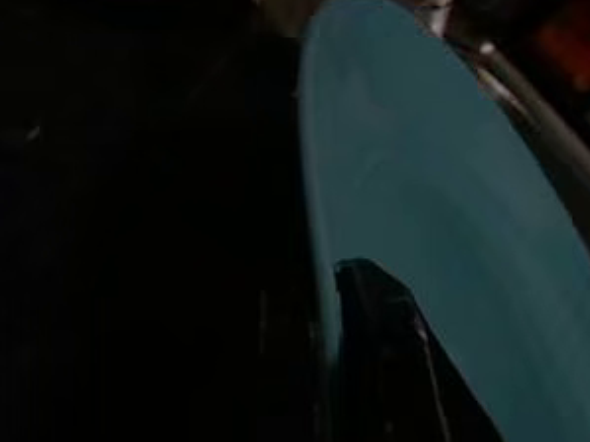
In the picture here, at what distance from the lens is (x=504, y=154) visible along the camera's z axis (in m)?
0.242

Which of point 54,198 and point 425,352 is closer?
point 425,352

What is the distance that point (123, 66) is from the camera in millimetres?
225

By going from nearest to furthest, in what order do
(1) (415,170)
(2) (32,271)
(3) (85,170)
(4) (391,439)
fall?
(4) (391,439) → (2) (32,271) → (3) (85,170) → (1) (415,170)

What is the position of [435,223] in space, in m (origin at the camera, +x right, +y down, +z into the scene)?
(0.039, 0.000, 0.226)

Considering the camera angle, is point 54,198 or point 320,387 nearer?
point 320,387

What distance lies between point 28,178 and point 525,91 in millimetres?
687

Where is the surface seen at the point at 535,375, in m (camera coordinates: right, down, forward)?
(0.067, 0.043, 0.233)

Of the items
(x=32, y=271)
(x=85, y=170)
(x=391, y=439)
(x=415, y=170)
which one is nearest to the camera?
(x=391, y=439)

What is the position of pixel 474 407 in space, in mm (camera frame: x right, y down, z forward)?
(17, 18, 80)

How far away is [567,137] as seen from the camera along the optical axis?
2.512 ft

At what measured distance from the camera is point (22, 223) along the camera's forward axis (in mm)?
157

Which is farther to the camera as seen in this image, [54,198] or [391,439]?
[54,198]

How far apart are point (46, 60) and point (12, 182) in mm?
50

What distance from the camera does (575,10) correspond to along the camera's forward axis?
801mm

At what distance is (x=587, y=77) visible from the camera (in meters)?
0.825

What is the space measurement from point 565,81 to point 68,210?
74.8 centimetres

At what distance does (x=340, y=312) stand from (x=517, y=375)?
0.151m

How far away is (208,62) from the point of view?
0.888ft

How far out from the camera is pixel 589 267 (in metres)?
0.243

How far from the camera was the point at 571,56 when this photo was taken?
0.819 metres
